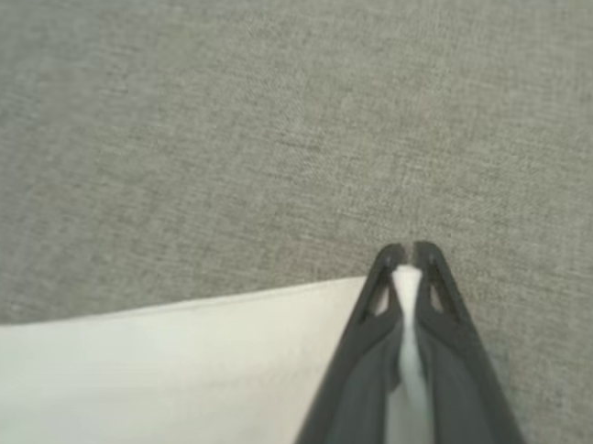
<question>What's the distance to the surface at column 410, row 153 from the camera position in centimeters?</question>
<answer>12.9 centimetres.</answer>
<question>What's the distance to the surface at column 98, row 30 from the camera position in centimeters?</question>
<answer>16.4 centimetres.</answer>
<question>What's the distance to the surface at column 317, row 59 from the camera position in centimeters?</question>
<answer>14.8 centimetres.</answer>
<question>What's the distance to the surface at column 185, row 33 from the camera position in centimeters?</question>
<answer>15.9 centimetres.</answer>
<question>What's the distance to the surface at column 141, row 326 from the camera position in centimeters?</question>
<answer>11.7 centimetres.</answer>
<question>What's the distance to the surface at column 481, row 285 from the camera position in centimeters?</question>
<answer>11.1 centimetres.</answer>
